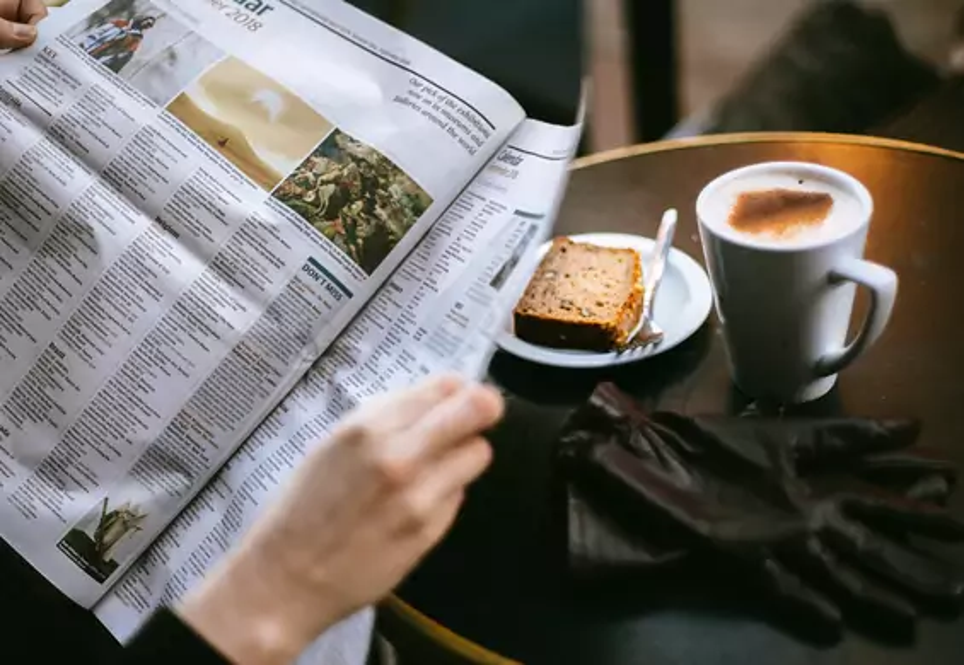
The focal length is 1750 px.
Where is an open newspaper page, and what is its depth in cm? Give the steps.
Location: (372, 362)
Endpoints: (127, 638), (577, 132)
Size in the image = sqrt((577 - 127)^2 + (638 - 132)^2) = 677 px
True size ≈ 41.4 cm
Distance = focal length * true size / size in the image = 1750 * 41.4 / 677 = 107.0 cm
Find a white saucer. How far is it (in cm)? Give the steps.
Location: (667, 309)
Endpoints: (514, 355), (708, 278)
Size in the image = sqrt((708 - 514)^2 + (355 - 278)^2) = 209 px
True size ≈ 14.8 cm
Distance = focal length * true size / size in the image = 1750 * 14.8 / 209 = 123.9 cm
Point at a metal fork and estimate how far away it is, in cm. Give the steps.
Location: (650, 287)
Endpoints: (638, 346), (671, 208)
Size in the image = sqrt((671 - 638)^2 + (346 - 208)^2) = 142 px
True size ≈ 9.9 cm
Distance = focal length * true size / size in the image = 1750 * 9.9 / 142 = 122.0 cm
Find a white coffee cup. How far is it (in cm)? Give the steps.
Location: (792, 282)
Endpoints: (782, 162), (802, 401)
Size in the image = sqrt((802 - 782)^2 + (401 - 162)^2) = 240 px
True size ≈ 15.4 cm
Distance = focal length * true size / size in the image = 1750 * 15.4 / 240 = 112.3 cm
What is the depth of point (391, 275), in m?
1.101
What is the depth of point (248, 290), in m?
1.081
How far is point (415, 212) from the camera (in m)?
1.107
